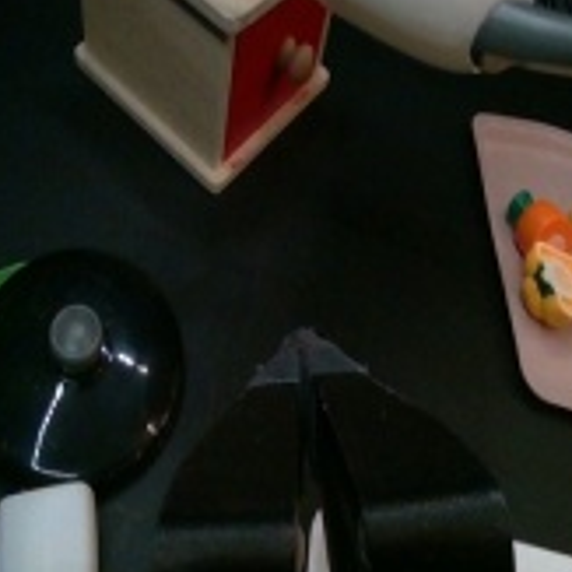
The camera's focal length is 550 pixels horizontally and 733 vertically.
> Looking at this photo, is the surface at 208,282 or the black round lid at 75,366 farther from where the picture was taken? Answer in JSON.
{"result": "surface at 208,282"}
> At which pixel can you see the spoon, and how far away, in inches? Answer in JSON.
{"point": null, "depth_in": null}
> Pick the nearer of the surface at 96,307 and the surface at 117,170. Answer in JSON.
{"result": "surface at 96,307"}
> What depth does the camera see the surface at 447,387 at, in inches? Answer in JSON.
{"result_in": 14.2}
